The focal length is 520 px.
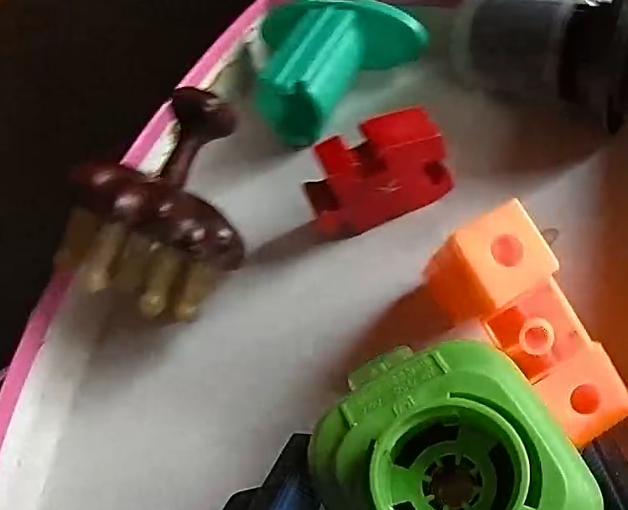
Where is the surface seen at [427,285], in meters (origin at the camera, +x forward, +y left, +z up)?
(0.155, -0.034, -0.009)

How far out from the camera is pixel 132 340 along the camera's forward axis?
0.571ft

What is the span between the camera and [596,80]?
5.88 inches

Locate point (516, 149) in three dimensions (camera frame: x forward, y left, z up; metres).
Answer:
(0.179, -0.073, 0.041)

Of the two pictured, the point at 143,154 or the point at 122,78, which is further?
the point at 122,78

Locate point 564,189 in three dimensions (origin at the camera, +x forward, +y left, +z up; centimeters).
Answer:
(16.3, -8.6, 2.5)

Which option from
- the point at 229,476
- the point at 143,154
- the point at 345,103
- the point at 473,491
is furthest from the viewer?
the point at 345,103

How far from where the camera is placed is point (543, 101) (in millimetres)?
173

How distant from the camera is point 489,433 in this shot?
8.4 cm

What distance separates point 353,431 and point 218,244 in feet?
0.231

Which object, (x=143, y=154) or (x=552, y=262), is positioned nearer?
(x=552, y=262)

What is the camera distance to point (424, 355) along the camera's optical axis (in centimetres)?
9.9

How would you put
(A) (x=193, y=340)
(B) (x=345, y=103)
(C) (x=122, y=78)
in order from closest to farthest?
(A) (x=193, y=340) → (B) (x=345, y=103) → (C) (x=122, y=78)

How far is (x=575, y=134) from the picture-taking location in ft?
0.578

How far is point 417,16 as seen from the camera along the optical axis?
0.209 metres

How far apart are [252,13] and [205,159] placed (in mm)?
78

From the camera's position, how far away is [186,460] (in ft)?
0.474

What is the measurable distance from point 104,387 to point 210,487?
0.183 ft

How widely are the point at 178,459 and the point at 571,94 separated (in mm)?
177

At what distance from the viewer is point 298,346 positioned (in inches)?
6.13

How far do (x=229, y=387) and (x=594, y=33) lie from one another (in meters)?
0.166

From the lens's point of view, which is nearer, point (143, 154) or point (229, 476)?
point (229, 476)

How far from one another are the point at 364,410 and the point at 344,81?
0.142 metres
